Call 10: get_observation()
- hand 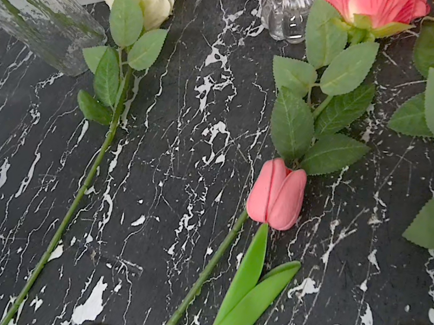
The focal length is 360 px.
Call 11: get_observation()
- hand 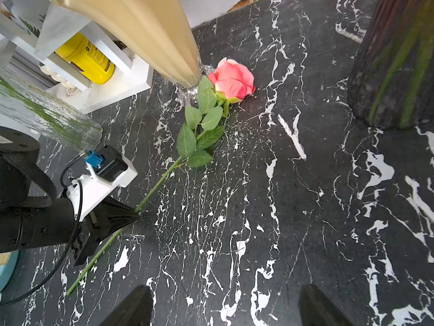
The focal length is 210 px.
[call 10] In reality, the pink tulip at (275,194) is 35 mm wide.
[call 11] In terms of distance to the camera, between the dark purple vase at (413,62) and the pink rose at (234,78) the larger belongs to the pink rose.
